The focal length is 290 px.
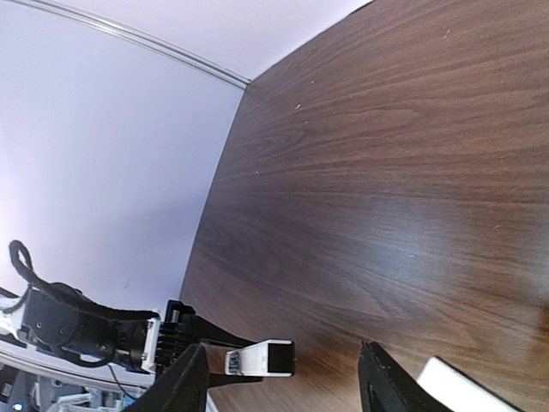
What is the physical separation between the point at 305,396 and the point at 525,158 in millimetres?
292

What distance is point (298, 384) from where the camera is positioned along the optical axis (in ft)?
0.888

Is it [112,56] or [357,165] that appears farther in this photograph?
[112,56]

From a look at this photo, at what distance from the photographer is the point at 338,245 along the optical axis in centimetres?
29.4

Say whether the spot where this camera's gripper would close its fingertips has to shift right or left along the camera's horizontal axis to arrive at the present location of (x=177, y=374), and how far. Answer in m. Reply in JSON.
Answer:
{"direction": "left", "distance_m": 0.030}

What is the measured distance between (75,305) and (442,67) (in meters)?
0.400

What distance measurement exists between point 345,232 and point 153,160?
0.629m

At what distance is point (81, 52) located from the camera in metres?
0.612

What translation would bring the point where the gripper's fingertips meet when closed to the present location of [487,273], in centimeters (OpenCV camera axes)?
(13.9, -0.8, 6.5)

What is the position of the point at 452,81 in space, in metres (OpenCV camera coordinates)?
(0.162, -0.114, 0.221)

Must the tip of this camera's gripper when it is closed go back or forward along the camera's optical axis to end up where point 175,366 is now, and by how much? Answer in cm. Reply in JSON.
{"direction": "back", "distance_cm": 1.8}

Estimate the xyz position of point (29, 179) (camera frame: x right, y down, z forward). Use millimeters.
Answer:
(-657, -64, 570)

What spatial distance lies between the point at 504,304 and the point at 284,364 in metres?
0.164

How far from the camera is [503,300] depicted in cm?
14.1

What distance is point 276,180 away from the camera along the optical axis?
0.456 m

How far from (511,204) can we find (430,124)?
11.1cm

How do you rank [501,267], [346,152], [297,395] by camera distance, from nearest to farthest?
1. [501,267]
2. [297,395]
3. [346,152]

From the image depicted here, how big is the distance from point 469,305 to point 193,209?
0.744 m

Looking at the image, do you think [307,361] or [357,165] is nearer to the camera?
[307,361]

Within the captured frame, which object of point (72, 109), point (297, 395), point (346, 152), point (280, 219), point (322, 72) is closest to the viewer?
point (297, 395)

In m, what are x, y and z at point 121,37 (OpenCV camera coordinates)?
(-0.457, -0.485, 0.665)

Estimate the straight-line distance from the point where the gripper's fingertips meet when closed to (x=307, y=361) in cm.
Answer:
21.4

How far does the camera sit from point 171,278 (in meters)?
0.777

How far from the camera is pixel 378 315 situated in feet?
0.736

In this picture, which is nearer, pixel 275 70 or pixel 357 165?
pixel 357 165

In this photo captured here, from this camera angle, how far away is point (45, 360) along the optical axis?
579mm

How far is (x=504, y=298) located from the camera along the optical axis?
141 millimetres
